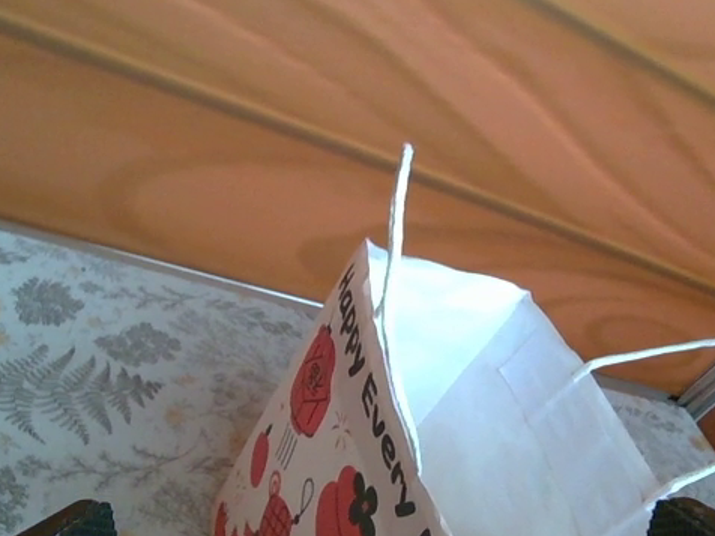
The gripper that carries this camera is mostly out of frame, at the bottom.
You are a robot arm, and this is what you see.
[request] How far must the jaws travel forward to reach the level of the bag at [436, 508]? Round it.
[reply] 0.08 meters
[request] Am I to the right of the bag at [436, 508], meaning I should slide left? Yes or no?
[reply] no
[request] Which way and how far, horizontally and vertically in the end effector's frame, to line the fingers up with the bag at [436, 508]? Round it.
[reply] 0.02 meters to the right, 0.07 meters down
